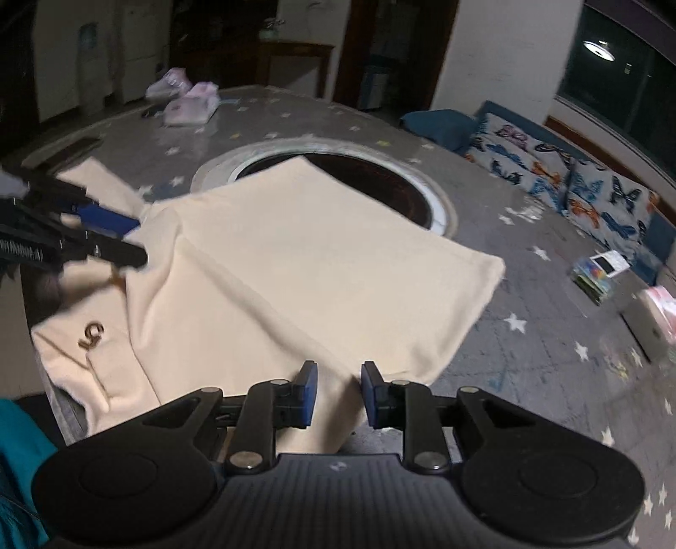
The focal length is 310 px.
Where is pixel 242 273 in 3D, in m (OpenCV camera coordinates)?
(-0.073, -0.016, 0.230)

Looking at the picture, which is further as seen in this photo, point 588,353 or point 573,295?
point 573,295

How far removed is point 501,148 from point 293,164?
1651 millimetres

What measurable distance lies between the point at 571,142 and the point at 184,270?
7.751 feet

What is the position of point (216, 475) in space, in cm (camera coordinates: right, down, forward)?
(-2.3, 3.5, 4.9)

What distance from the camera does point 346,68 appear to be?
84.16 inches

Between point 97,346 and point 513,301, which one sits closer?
point 97,346

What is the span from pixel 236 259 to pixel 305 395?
0.551ft

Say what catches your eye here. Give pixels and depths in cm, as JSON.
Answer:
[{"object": "small card box", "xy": [600, 270], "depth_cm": 33.7}]

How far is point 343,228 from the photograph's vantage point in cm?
29.4

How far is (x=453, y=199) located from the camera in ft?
1.312

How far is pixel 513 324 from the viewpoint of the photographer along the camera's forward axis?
0.820 feet

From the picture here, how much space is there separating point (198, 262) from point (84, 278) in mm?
101

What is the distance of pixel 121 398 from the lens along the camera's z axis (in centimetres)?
13.8

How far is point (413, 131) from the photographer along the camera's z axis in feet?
4.136

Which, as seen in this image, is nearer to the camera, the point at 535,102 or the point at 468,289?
the point at 468,289

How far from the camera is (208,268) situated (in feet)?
0.714

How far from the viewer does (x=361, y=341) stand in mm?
205
